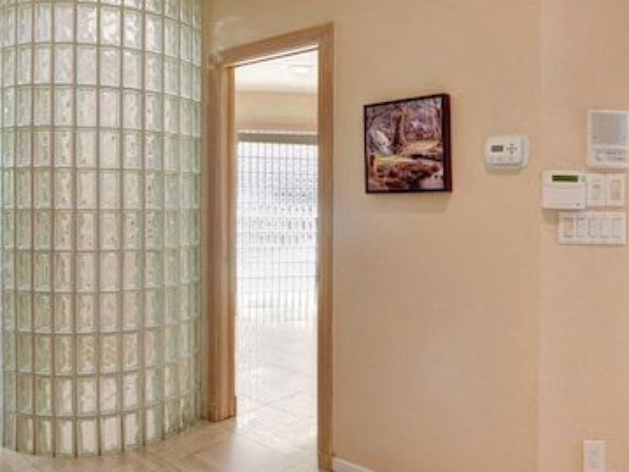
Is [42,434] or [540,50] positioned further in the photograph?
[42,434]

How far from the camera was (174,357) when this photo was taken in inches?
112

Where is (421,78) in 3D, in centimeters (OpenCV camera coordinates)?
(46, -68, 212)

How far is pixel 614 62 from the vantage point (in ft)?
6.13

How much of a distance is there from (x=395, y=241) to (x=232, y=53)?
145 centimetres

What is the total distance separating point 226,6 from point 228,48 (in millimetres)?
250

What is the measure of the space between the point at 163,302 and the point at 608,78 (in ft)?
7.69

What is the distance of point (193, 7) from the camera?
2.82m

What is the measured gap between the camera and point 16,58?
8.20 feet

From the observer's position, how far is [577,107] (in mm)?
1866

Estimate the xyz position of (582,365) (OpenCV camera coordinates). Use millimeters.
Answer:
(1008, 483, 1943)

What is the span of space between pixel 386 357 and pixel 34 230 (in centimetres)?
185

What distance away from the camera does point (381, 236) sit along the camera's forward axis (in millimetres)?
2290

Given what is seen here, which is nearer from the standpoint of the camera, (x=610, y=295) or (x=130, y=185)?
(x=610, y=295)

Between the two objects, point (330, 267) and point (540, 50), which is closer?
point (540, 50)

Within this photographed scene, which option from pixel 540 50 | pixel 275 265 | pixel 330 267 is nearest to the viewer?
pixel 540 50

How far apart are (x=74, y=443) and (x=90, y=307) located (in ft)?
2.26

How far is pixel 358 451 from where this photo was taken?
7.98 ft

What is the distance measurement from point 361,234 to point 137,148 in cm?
127

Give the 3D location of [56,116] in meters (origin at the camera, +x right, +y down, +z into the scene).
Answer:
(-1.30, -0.60, 2.46)

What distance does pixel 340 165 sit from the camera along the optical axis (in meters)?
2.39

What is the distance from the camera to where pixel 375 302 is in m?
2.33

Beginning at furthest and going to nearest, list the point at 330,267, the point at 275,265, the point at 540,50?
the point at 275,265, the point at 330,267, the point at 540,50
